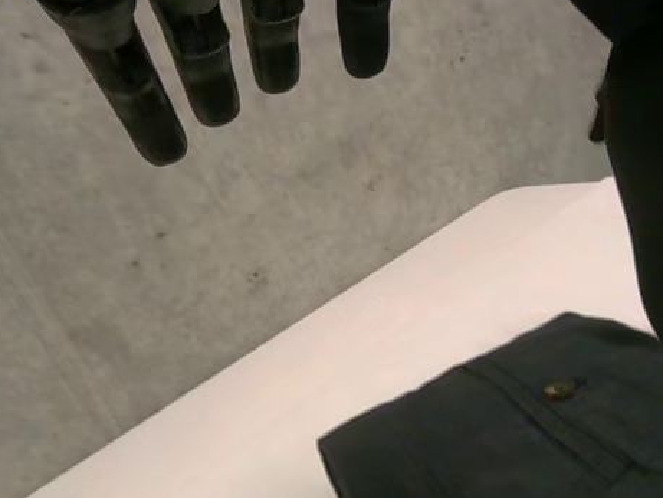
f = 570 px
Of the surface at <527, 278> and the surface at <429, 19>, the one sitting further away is the surface at <429, 19>.
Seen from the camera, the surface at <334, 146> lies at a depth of 0.73 meters.
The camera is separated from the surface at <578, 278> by 0.51 meters.
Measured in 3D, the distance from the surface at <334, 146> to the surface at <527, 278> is 0.31 meters.
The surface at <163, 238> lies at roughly 0.62 meters from the camera.
